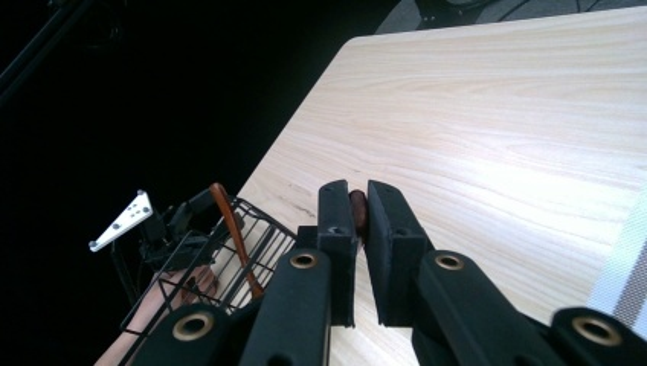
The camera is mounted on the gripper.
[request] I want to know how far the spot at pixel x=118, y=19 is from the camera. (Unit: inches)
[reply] 36.0 in.
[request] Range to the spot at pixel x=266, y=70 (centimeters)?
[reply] 124.5 cm.
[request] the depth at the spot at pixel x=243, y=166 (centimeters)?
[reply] 128.2 cm.
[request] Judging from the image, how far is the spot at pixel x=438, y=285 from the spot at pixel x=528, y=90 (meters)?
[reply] 0.370 m.
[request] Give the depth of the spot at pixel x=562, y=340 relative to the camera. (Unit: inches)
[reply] 2.1 in.
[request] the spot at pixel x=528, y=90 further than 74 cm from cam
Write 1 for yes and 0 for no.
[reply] 0
